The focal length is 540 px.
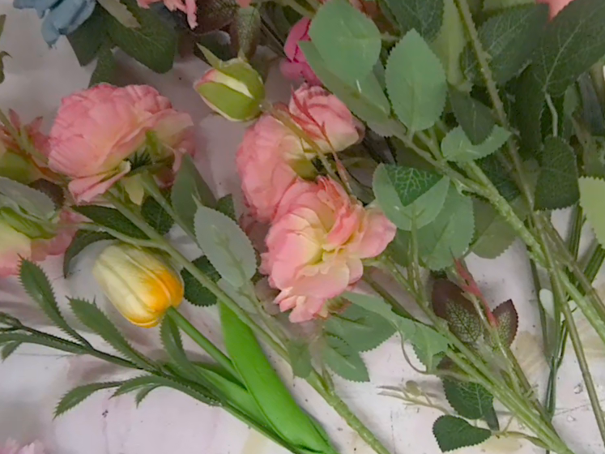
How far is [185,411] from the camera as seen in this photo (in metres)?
0.310

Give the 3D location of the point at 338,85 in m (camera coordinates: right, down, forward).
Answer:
(0.019, -0.059, 0.255)

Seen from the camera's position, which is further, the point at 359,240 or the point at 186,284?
the point at 186,284

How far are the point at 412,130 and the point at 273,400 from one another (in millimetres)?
148

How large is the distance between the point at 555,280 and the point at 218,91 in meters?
0.184

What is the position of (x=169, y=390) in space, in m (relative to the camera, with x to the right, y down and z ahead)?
(-0.068, 0.084, 0.314)

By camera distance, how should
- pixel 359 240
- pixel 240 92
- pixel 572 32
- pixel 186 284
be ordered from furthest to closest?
pixel 186 284
pixel 240 92
pixel 359 240
pixel 572 32

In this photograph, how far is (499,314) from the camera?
11.11 inches

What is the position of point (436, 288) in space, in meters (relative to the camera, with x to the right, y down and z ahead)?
(0.076, 0.032, 0.301)

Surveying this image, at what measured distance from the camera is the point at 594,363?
0.289 m

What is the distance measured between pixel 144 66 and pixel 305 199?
5.99 inches

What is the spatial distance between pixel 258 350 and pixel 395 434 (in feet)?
0.282

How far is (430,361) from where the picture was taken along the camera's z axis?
28.2cm

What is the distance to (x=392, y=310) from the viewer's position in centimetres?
28.3

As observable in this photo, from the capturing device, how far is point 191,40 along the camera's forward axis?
36.5cm

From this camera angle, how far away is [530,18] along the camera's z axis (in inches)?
9.94

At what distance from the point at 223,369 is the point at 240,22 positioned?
17.3 centimetres

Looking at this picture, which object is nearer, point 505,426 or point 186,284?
point 505,426

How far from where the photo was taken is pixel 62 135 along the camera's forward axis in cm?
29.1

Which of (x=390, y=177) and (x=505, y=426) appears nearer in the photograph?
(x=390, y=177)

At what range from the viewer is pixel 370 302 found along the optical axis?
0.291 m

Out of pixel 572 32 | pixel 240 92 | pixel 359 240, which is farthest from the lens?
pixel 240 92
